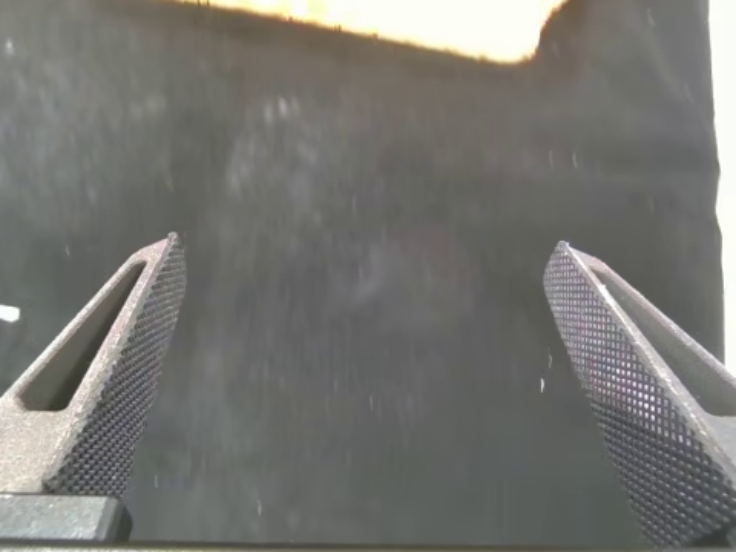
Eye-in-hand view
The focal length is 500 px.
Q1. Which sits in front relative to the camera, the point at [569, 262] or the point at [272, 249]?
A1. the point at [569, 262]

Q2. Please estimate how far the point at [108, 155] lies from the point at [670, 126].
A2. 42.6 centimeters

Q3. What depth does the camera see the point at [448, 32] at?
A3. 39.2 centimeters

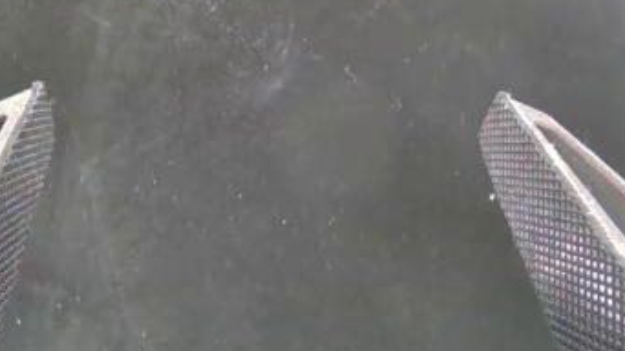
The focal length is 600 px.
Q4. Which sits in front relative to the camera, the point at [391, 30] or the point at [198, 256]?
A4. the point at [198, 256]

Q5. Please estimate how far the point at [331, 174] lies from the point at [428, 311].
A5. 8.4 centimeters

Q6. What depth does the camera see the point at [512, 293] at?
A6. 32.5 centimeters

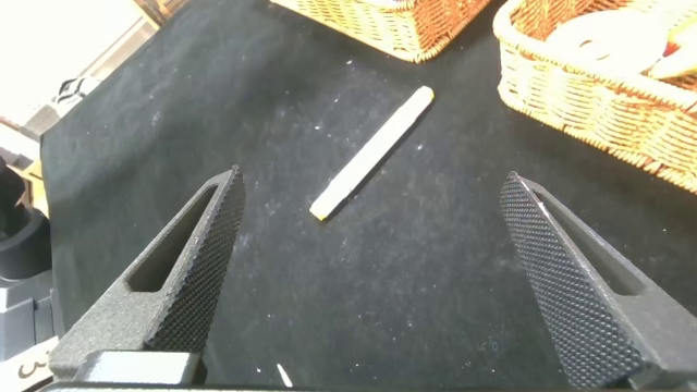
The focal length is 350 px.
Q7. Which sits in front relative to the camera, the point at [662, 374] or the point at [167, 258]?
A7. the point at [662, 374]

Q8. Please estimate how far the point at [647, 121] lies from the point at [662, 374].
A8. 19.6 centimeters

Q9. What depth does the camera see the point at [170, 190] at?
A9. 42.0 centimeters

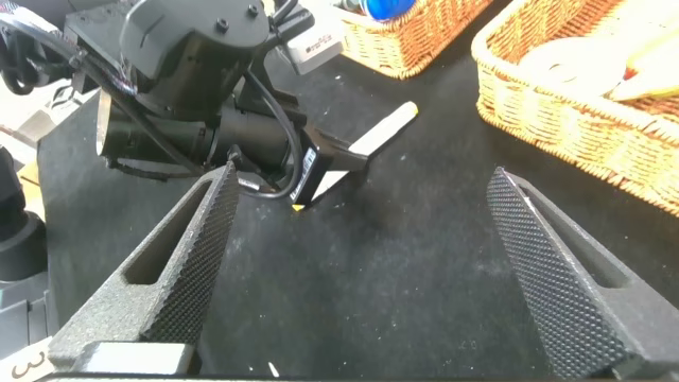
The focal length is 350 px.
Q10. Which sits in front relative to the camera, the point at [481, 107] or the point at [270, 114]?
A10. the point at [270, 114]

Q11. Please estimate how far the point at [188, 293] lies from the point at [527, 18].
A11. 31.6 centimeters

Q12. What depth does the camera see the point at [188, 293] at?
A12. 9.2 centimeters

